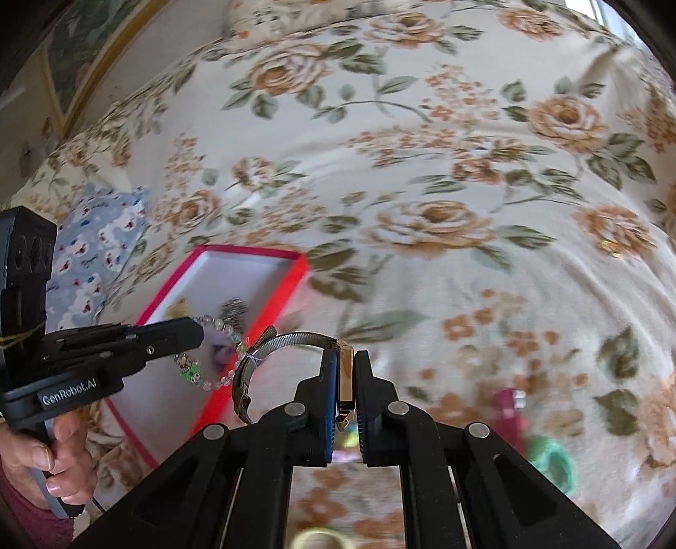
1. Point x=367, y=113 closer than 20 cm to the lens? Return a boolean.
False
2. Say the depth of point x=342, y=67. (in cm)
40.5
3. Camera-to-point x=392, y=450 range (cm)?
6.4
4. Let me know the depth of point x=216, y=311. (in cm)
31.3
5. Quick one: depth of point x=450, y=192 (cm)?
33.9
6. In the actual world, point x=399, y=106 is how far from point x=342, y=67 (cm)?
14.2
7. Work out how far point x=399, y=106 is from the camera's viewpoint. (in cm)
42.0
